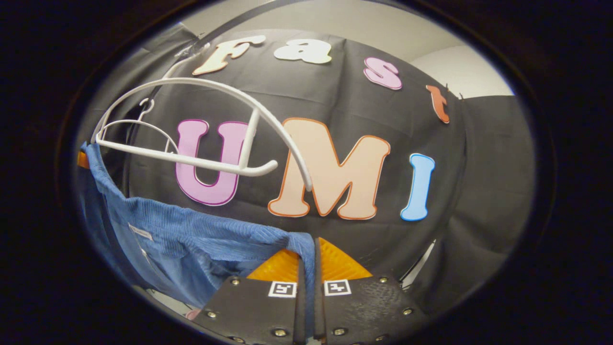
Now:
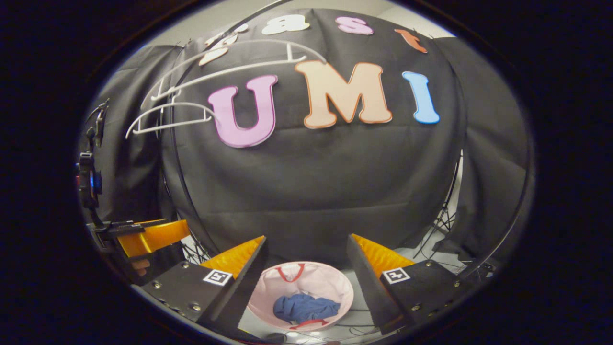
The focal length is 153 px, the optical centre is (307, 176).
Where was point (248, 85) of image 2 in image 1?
[220, 129]
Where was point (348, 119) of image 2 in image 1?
[324, 212]
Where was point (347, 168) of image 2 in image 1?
hidden
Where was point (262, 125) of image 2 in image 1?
[221, 187]
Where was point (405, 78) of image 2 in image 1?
[411, 164]
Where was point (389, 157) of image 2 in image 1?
[353, 255]
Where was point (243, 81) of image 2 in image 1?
[217, 120]
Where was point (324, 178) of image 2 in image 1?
hidden
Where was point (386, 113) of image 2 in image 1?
[370, 209]
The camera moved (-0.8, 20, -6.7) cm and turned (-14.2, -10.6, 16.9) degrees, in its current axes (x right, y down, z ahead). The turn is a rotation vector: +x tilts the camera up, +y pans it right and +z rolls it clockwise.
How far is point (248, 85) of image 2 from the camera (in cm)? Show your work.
In image 1: (220, 129)
Lens distortion: too large to triangulate
Estimated depth: about 44.2 cm
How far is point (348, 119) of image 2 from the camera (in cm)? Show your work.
In image 1: (324, 212)
Lens distortion: too large to triangulate
Estimated depth: about 47.1 cm
